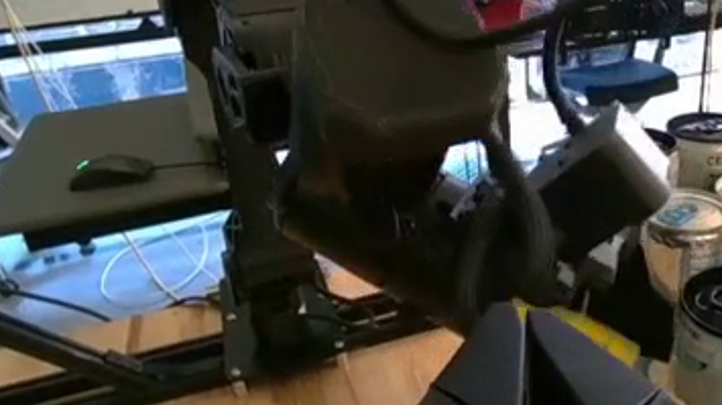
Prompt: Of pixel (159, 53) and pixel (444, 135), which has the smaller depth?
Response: pixel (444, 135)

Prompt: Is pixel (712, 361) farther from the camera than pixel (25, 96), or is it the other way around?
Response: pixel (25, 96)

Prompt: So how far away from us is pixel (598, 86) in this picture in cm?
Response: 283.2

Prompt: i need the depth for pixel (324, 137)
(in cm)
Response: 21.1

